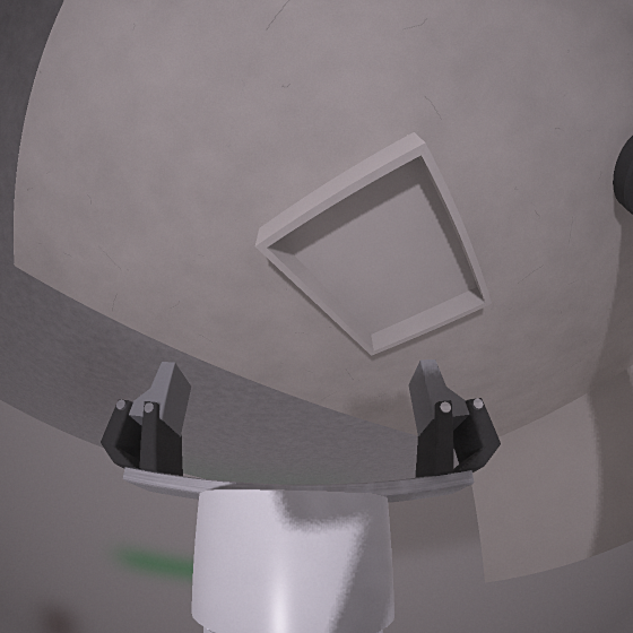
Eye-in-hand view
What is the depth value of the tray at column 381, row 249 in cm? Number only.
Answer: 25.2
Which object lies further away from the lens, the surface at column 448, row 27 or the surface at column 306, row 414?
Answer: surface at column 306, row 414
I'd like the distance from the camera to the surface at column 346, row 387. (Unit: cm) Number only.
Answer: 43.4
